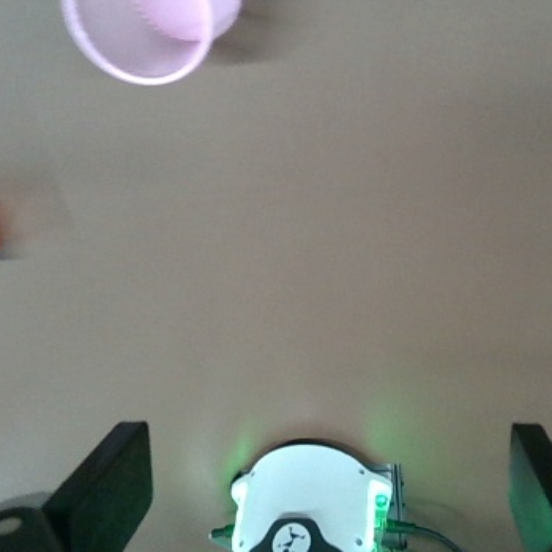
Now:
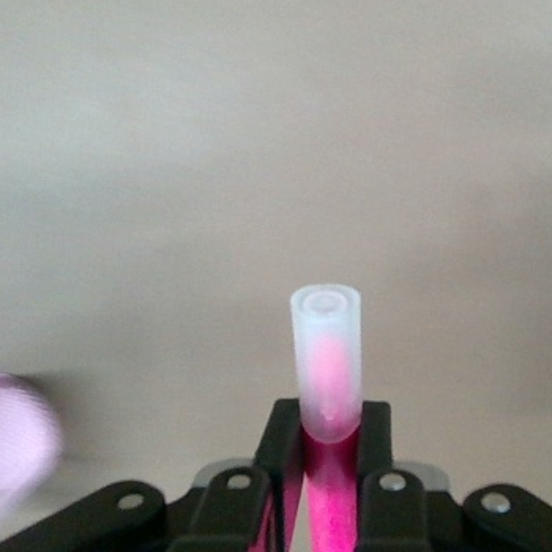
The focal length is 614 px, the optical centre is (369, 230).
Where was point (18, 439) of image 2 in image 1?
out of view
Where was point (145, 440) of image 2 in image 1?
[320, 3]
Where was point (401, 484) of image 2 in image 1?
on the gripper
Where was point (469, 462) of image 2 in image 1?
out of view
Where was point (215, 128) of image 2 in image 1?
out of view
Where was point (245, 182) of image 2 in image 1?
out of view
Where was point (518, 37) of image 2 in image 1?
out of view
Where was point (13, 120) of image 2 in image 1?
out of view
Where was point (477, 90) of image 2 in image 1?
out of view
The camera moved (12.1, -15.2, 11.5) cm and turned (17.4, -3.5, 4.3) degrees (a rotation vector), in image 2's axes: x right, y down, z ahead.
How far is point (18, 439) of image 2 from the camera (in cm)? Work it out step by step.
Same point in image 1: out of view, so can't triangulate
Depth ≈ 35.1 cm
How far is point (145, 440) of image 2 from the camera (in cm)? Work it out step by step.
Same point in image 1: (320, 3)
Lens distortion: small
Without the rotation = (320, 3) rotated by (-17.4, 3.5, -4.3) degrees = (351, 202)
Disparity in y = 202 − 440 = -238 px
Pixels from centre = 202 − 230 = -28 px
Depth = (focal length × move down − pixels from centre × move ahead) / disparity = (614 × (-15.2) − (-28) × 11.5) / (-238) = (-9332.8 − (-322)) / (-238) = -9010.8 / (-238) = 37.9 cm
